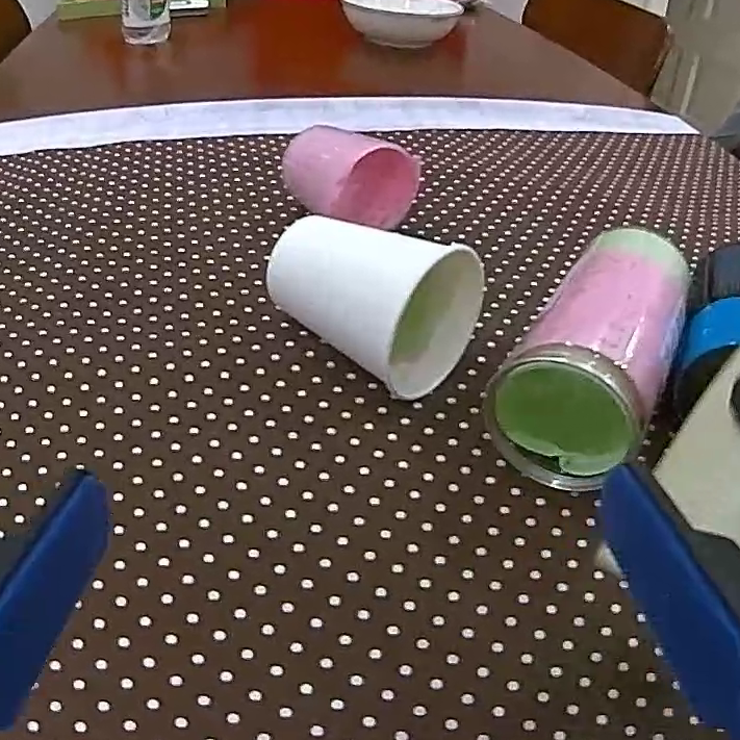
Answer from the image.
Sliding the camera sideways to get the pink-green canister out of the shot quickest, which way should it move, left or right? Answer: left
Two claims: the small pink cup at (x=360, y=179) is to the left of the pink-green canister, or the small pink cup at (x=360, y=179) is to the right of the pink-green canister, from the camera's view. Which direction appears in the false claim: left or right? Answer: right
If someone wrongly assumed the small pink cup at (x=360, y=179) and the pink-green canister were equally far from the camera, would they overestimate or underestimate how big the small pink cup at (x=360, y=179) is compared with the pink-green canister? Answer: underestimate
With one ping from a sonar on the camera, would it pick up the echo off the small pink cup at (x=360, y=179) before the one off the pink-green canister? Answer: no
